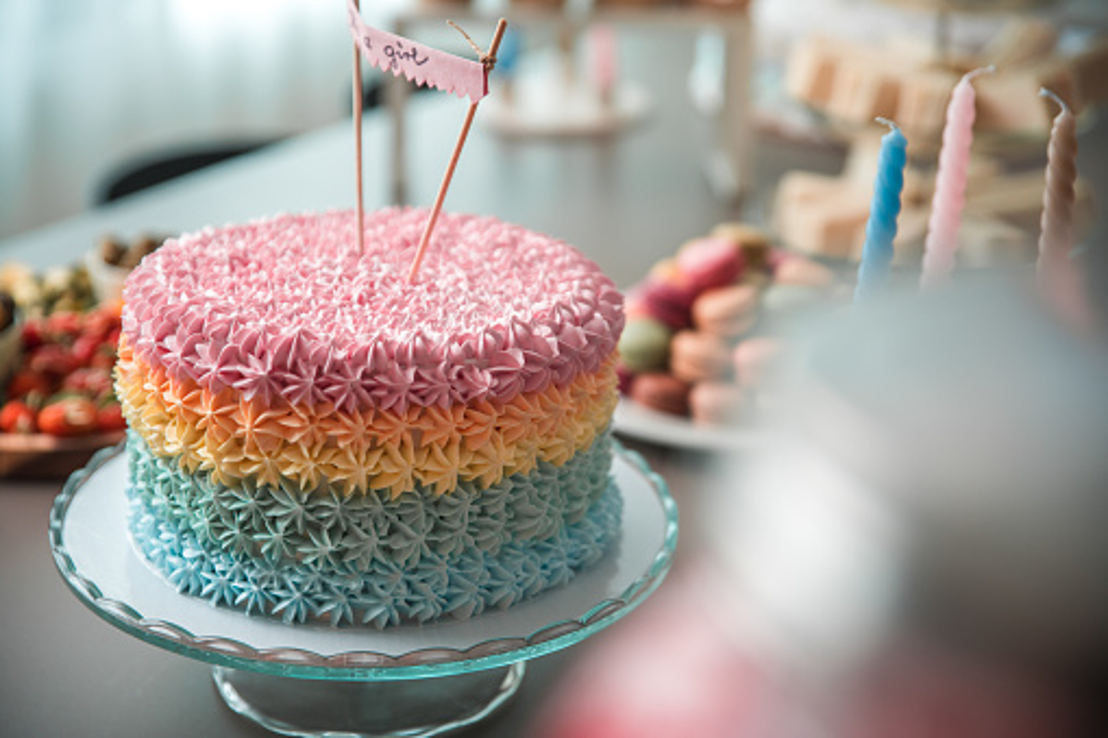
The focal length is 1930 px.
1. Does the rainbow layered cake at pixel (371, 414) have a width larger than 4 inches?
yes
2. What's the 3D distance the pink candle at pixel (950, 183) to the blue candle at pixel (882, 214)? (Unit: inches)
1.4
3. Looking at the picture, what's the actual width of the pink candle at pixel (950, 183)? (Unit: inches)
0.6
